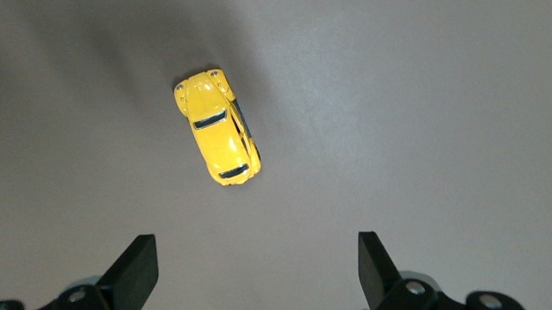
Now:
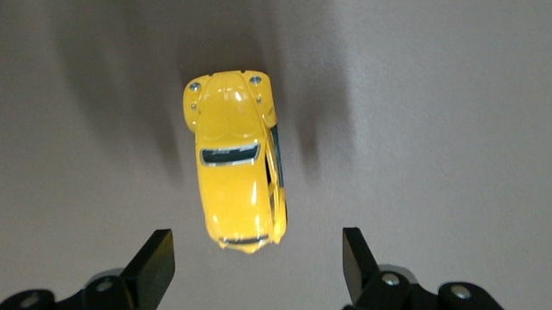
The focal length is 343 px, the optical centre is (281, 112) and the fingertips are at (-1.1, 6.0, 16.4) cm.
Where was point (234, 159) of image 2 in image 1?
[214, 121]
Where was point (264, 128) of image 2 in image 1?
[227, 100]
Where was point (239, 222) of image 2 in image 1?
[227, 159]
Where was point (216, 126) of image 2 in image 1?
[198, 106]
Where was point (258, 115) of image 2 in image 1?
[221, 94]
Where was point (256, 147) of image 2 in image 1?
[224, 111]
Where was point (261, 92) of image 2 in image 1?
[219, 79]
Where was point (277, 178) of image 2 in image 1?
[244, 130]
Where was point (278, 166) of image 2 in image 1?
[244, 124]
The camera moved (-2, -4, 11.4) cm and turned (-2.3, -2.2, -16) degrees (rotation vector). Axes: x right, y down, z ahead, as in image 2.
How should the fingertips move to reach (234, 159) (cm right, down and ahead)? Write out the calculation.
Same point in image 1: (214, 121)
Lens distortion: small
Corrected for the turn = (214, 121) rotated by (2.3, 2.2, 16) degrees = (229, 91)
Disparity in y = 91 - 159 = -68 px
Pixels from centre = 91 - 112 = -21 px
Depth = (focal length * move down - pixels from centre * move ahead) / disparity = (343 * (-4) - (-21) * 11.4) / (-68) = (-1372 - (-239.4)) / (-68) = -1132.6 / (-68) = 16.7 cm
Right of the camera = (x - centre x) * depth / focal length = (234 - 281) * 16.7 / 343 = -2.3 cm
Down from the camera = (y - centre y) * depth / focal length = (159 - 112) * 16.7 / 343 = 2.3 cm
Offset = (right, down, depth) - fingertips = (-2.3, 2.3, 16.7) - (-1.1, 6.0, 16.4) = (-1.2, -3.7, 0.3) cm
Would the fingertips close on that exact spot? no
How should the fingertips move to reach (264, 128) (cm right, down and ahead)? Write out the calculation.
Same point in image 1: (227, 100)
Lens distortion: small
Corrected for the turn = (227, 100) rotated by (2.3, 2.2, 16) degrees = (247, 74)
Disparity in y = 74 - 128 = -54 px
Pixels from centre = 74 - 112 = -38 px
Depth = (focal length * move down - pixels from centre * move ahead) / disparity = (343 * (-4) - (-38) * 11.4) / (-54) = (-1372 - (-433.2)) / (-54) = -938.8 / (-54) = 17.4 cm
Right of the camera = (x - centre x) * depth / focal length = (264 - 281) * 17.4 / 343 = -0.9 cm
Down from the camera = (y - centre y) * depth / focal length = (128 - 112) * 17.4 / 343 = 0.8 cm
Offset = (right, down, depth) - fingertips = (-0.9, 0.8, 17.4) - (-1.1, 6.0, 16.4) = (0.2, -5.2, 1.0) cm
Would the fingertips close on that exact spot? no
